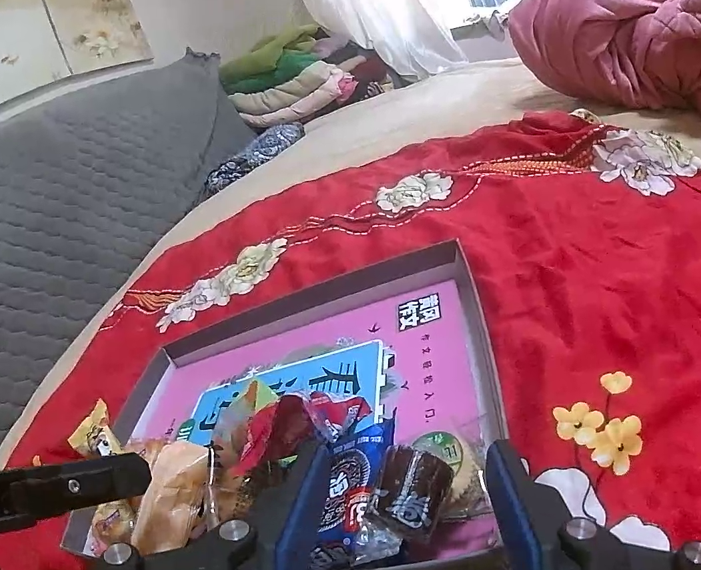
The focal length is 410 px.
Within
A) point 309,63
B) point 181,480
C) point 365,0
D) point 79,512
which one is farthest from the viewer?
point 365,0

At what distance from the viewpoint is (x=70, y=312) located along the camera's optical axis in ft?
2.43

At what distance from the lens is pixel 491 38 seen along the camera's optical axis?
230.0cm

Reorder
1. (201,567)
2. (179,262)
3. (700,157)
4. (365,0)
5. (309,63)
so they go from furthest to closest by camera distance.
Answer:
1. (365,0)
2. (309,63)
3. (179,262)
4. (700,157)
5. (201,567)

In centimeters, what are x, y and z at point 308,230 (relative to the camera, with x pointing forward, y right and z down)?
(51.5, -5.4, -6.9)

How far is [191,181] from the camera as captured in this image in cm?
127.1

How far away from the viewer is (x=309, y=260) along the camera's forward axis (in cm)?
43.6

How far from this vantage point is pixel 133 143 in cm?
109.6

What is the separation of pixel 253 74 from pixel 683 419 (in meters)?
2.01

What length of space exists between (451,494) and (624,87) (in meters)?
0.66

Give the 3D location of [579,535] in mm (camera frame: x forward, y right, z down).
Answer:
(59, 43, 47)

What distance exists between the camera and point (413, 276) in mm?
309

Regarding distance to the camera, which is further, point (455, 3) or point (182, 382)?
point (455, 3)

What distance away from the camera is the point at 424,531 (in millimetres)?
114

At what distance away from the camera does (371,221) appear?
0.45m

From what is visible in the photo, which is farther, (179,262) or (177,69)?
(177,69)

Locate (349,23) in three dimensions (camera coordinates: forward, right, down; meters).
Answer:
(2.196, -0.068, -1.646)

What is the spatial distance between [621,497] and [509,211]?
0.27m

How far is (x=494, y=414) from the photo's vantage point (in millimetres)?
174

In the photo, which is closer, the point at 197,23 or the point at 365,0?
the point at 197,23

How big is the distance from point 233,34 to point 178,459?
7.994ft

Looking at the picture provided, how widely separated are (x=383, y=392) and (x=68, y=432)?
0.37 m
